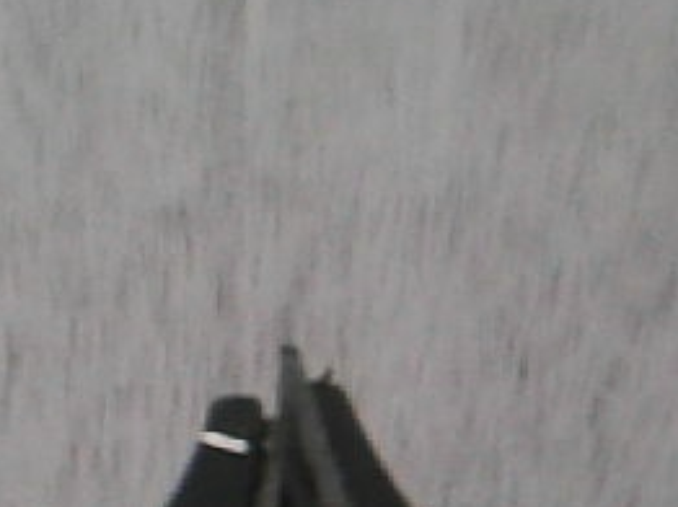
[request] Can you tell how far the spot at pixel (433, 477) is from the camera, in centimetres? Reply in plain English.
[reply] In camera coordinates, the spot at pixel (433, 477) has a depth of 20.4 centimetres.
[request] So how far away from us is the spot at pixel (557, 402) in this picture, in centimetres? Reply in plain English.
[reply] The distance between the lens and the spot at pixel (557, 402) is 21.9 centimetres.
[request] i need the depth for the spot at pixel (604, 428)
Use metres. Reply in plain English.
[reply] The distance from the camera to the spot at pixel (604, 428) is 0.215 metres.
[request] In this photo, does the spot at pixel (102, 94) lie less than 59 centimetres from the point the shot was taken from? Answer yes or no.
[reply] yes
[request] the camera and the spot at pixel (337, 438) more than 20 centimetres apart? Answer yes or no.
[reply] no
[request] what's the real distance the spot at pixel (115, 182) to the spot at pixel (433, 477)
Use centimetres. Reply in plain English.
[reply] The estimated distance from the spot at pixel (433, 477) to the spot at pixel (115, 182) is 9.3 centimetres.
